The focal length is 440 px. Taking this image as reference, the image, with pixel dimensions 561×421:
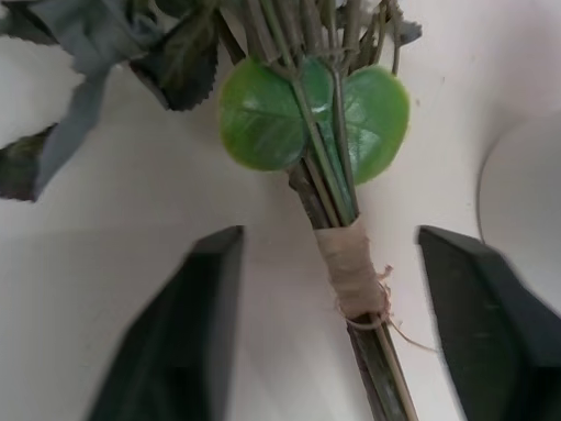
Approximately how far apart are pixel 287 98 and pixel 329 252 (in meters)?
0.043

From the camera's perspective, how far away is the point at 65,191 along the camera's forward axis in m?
0.118

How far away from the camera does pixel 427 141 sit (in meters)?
0.169

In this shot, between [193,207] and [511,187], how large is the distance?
0.349ft

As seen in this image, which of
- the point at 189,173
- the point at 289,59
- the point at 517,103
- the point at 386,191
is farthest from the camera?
the point at 517,103

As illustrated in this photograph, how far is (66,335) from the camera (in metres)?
0.116

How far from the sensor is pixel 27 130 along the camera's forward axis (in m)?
0.117

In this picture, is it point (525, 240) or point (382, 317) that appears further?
point (525, 240)

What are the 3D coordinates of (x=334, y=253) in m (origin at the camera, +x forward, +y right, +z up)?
(0.119, 0.015, -0.012)

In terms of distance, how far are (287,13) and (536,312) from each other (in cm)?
8.2

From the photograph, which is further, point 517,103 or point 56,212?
point 517,103

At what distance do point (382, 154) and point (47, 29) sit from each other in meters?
0.094

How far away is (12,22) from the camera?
0.367 ft

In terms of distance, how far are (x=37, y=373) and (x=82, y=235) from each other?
37 millimetres

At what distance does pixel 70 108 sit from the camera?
0.115 m

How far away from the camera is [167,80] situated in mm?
105

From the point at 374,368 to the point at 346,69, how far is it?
0.083 m

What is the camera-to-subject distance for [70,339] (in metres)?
0.116

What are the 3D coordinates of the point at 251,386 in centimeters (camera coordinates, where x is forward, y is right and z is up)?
(13.0, -0.9, -5.3)

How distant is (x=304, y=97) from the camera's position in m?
0.108

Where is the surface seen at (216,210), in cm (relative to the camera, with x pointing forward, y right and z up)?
(13.1, -1.9, 0.0)

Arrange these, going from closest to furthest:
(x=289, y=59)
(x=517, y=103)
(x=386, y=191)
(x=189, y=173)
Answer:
(x=289, y=59) → (x=189, y=173) → (x=386, y=191) → (x=517, y=103)

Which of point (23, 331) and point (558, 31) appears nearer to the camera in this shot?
point (23, 331)
